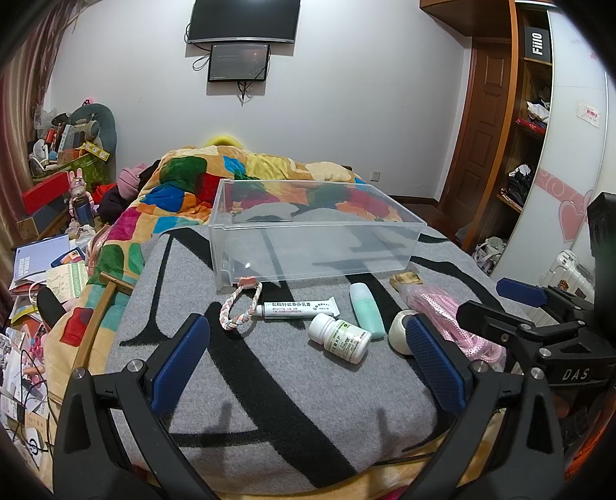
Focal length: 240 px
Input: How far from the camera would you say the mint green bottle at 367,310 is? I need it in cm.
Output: It's about 22.2 cm away.
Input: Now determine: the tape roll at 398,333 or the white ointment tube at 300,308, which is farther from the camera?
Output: The white ointment tube is deeper.
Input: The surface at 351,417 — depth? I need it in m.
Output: The surface at 351,417 sits about 0.137 m away.
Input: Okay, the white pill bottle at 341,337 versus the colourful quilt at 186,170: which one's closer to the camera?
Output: The white pill bottle is nearer the lens.
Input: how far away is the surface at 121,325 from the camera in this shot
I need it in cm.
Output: Maybe 17.0 cm.
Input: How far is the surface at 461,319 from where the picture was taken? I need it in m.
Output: 0.122 m from the camera.
